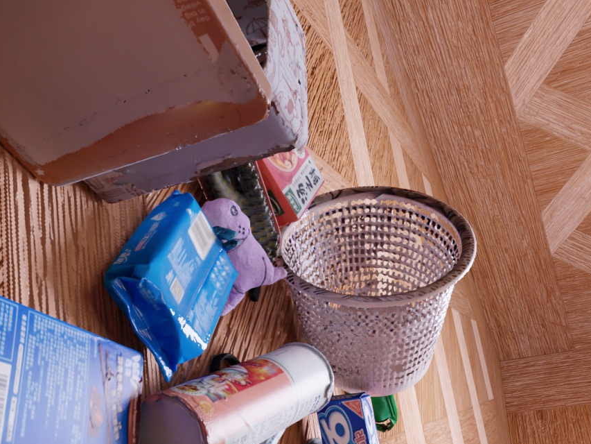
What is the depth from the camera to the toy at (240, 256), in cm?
61.9
